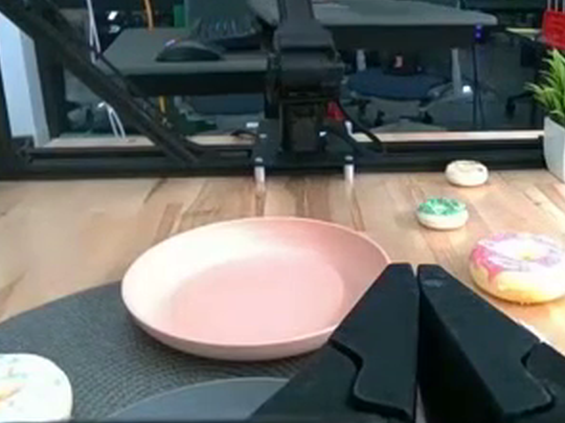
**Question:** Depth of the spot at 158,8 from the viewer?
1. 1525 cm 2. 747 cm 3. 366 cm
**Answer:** 3

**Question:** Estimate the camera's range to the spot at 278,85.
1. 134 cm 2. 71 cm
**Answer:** 2

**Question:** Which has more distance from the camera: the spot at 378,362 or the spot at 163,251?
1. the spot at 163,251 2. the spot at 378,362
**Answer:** 1

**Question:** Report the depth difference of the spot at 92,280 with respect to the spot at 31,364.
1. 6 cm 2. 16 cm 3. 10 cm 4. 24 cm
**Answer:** 2

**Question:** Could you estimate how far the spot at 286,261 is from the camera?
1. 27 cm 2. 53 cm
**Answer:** 2

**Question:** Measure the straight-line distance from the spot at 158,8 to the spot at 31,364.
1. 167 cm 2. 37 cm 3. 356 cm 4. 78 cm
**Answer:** 3

